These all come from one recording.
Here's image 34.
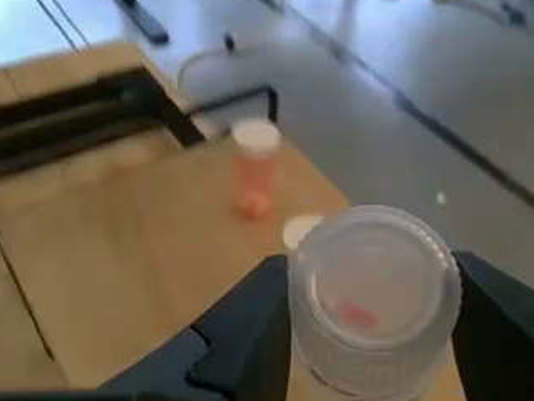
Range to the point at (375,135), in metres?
Approximately 1.99m

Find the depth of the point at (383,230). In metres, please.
Approximately 0.10m

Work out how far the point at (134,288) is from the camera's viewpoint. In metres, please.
Approximately 0.31m

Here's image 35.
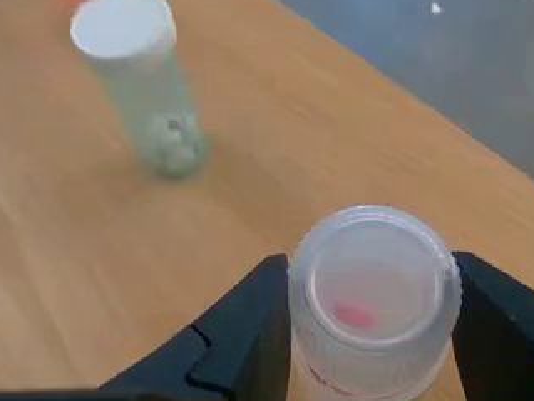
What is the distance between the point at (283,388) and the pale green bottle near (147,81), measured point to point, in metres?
Approximately 0.09m

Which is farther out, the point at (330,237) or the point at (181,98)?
The point at (181,98)

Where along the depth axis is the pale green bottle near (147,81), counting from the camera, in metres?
Approximately 0.15m

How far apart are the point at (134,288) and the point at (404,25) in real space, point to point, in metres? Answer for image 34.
Approximately 2.55m

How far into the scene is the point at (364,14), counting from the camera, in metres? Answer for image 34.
Approximately 2.63m

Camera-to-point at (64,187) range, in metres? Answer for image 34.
Approximately 0.56m

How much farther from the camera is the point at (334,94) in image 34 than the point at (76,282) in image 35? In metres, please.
1.99m

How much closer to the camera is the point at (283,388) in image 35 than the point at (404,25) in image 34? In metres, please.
2.48m

